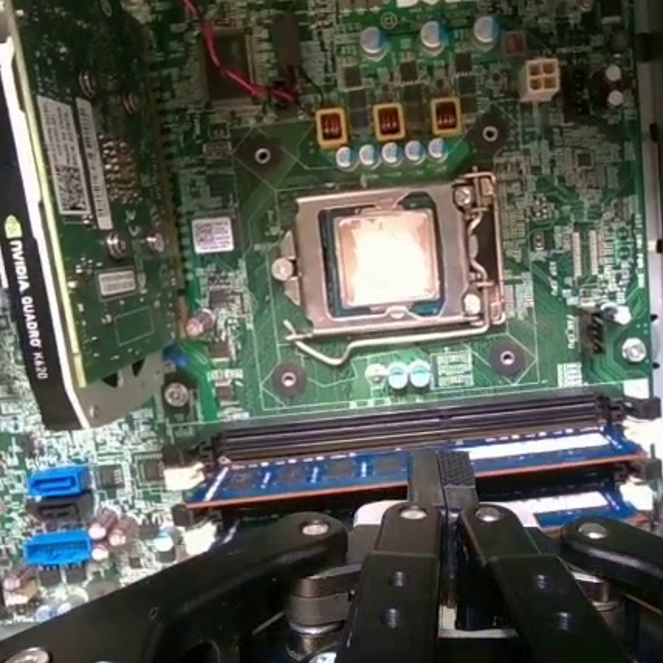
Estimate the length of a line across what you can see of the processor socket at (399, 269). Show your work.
Actual span: about 7.3 cm
Endpoints: (284, 286), (500, 255)
Span in the image = sqrt((500 - 284)^2 + (286 - 255)^2) = 218 px
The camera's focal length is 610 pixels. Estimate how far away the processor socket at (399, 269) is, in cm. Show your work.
Depth = focal length * actual span / span in the image = 610 * 7.3 / 218 = 20.4 cm
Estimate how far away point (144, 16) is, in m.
0.196
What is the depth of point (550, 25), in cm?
19.7
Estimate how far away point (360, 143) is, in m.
0.200
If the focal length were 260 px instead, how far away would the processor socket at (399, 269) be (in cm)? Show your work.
Depth = focal length * actual span / span in the image = 260 * 7.3 / 218 = 8.7 cm
